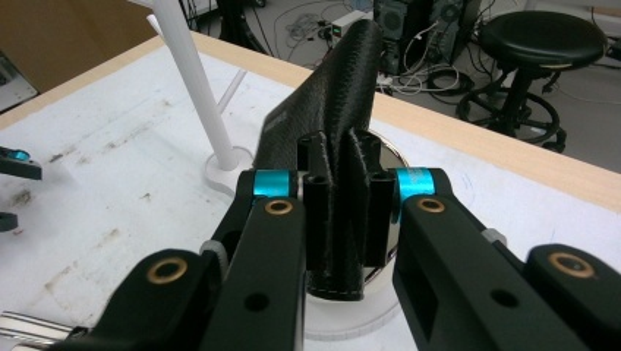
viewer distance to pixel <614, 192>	0.313m
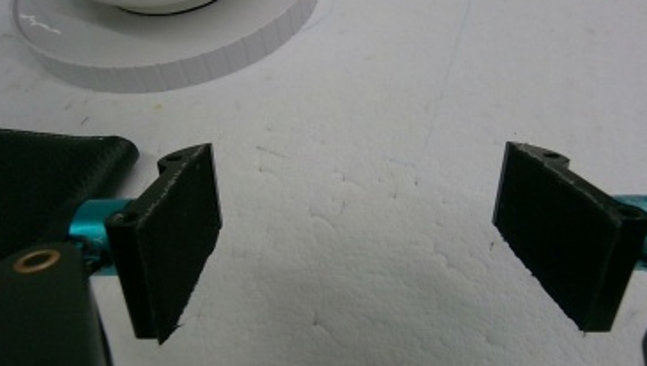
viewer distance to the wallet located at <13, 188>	0.136m
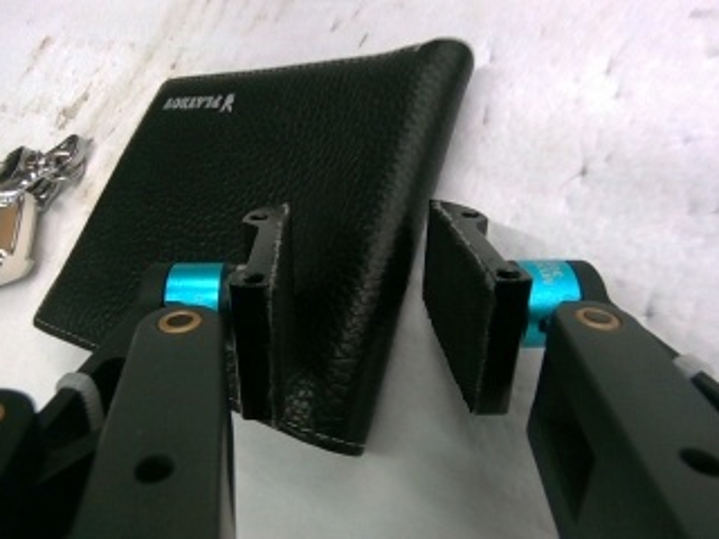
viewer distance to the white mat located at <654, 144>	0.108m
